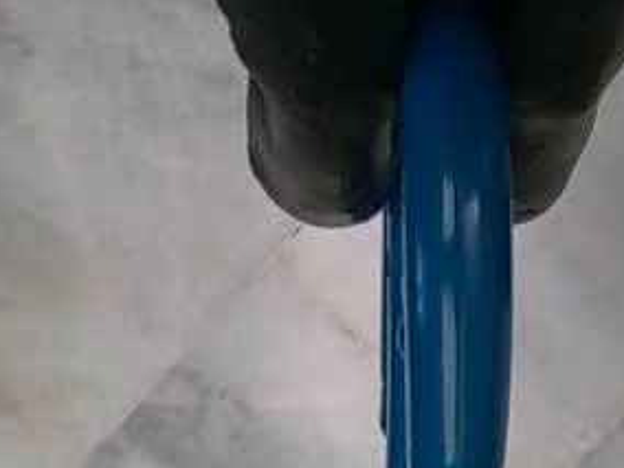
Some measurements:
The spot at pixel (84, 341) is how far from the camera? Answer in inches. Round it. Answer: 27 in
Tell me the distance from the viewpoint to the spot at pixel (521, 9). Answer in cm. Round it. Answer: 6 cm
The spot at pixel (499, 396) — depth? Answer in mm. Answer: 68 mm
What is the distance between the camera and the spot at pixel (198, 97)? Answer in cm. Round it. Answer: 65 cm
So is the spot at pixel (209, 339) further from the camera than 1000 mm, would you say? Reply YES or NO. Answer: NO
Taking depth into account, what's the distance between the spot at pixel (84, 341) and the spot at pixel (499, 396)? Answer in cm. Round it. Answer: 64 cm
